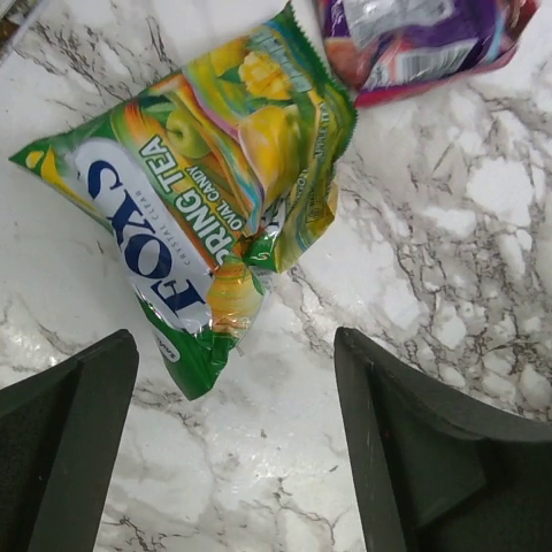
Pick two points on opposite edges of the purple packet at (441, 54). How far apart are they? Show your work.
Real span ≈ 9.5 cm
Edge pixels: (327, 54), (514, 54)
Span in pixels = 514 − 327 = 187 px
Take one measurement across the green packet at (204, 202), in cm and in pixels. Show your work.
Real span ≈ 13.3 cm
Edge pixels: (124, 262), (350, 95)
Span in pixels = √((350 − 124)² + (262 − 95)²) = 281 px
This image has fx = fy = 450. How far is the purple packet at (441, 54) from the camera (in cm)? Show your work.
Depth = focal length × real span ÷ span in pixels = 450 × 9.5 ÷ 187 = 22.9 cm
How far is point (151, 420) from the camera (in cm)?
24.6
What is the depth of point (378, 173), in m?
0.265
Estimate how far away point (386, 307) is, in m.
0.279
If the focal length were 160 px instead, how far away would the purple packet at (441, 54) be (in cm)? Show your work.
Depth = focal length × real span ÷ span in pixels = 160 × 9.5 ÷ 187 = 8.1 cm
